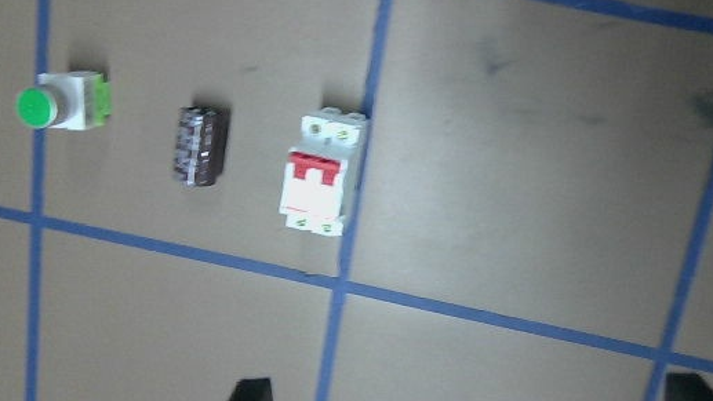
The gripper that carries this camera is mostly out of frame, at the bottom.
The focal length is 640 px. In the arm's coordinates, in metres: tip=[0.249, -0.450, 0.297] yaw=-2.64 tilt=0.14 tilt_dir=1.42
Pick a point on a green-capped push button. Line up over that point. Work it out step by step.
Green-capped push button: at (37, 105)
Where the gripper would land: (466, 153)
Offset right in the image ≈ -0.284 m
Offset up in the image ≈ 0.038 m
Image right, in the arm's axes = (cos(yaw), sin(yaw)) = (cos(-2.64), sin(-2.64)) = (-0.877, -0.481)
Image up, in the arm's axes = (-sin(yaw), cos(yaw)) = (0.481, -0.877)
Move = offset right * image right + offset up * image up = -0.284 * (-0.877, -0.481) + 0.038 * (0.481, -0.877) = (0.267, 0.103) m
Goal = tip + move = (0.249, -0.450) + (0.267, 0.103) = (0.516, -0.347) m
Length of the move = sqrt(0.267^2 + 0.103^2) = 0.286 m
Lined up before moving (within 0.02 m)? 0.286 >= 0.02, so no
